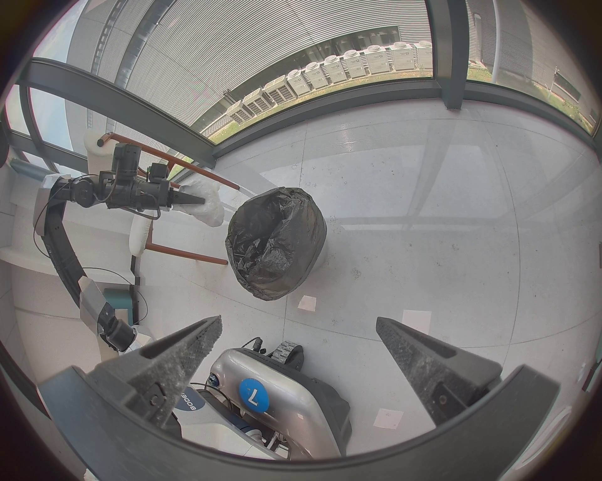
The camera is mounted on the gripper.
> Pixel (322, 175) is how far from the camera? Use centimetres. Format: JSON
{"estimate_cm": 62.0}
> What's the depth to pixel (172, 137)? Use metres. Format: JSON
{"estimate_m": 0.785}
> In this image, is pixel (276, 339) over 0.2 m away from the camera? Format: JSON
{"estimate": true}
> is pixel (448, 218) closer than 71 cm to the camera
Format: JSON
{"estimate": true}
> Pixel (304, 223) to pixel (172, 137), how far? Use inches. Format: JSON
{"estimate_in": 45.3}
